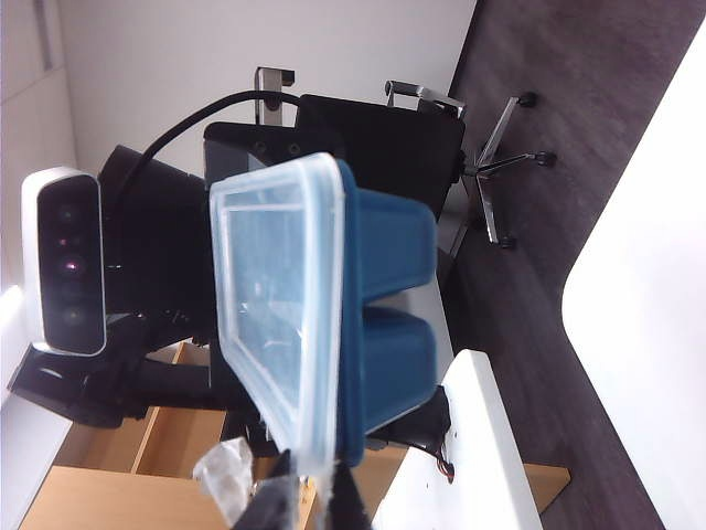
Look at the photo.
The camera sees the spot at (483, 52) at a depth of 3.0 metres.
The camera depth at the spot at (487, 279) is 2.4 metres.
In camera coordinates, the spot at (171, 36) has a depth of 3.1 metres.
The distance separating the spot at (55, 257) and the spot at (31, 94) is roughly 3.5 metres.
Comparing the spot at (438, 103) with the spot at (55, 257), the nearer to the camera is the spot at (55, 257).
Measured point to point, the spot at (519, 216) and the spot at (171, 36) are 2.4 metres apart.
The segment joining the spot at (483, 52) and the spot at (438, 103) has a length of 1.0 metres.
From the lens, the spot at (519, 216) is about 2.2 metres away.
